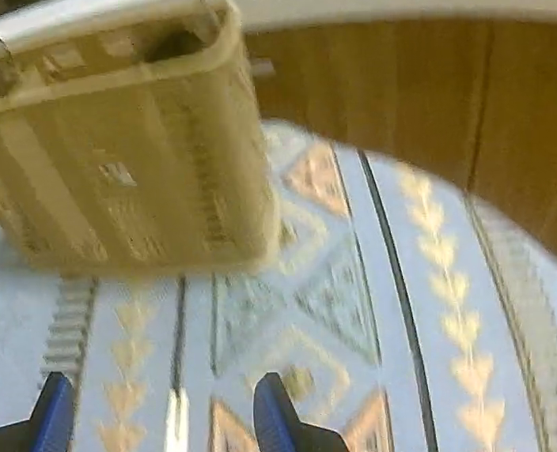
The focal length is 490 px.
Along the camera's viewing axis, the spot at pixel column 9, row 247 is 0.34m out.
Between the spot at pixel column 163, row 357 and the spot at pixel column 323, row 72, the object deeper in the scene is the spot at pixel column 323, row 72.
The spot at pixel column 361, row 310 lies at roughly 0.27m from the camera.
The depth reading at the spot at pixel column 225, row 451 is 0.22m.
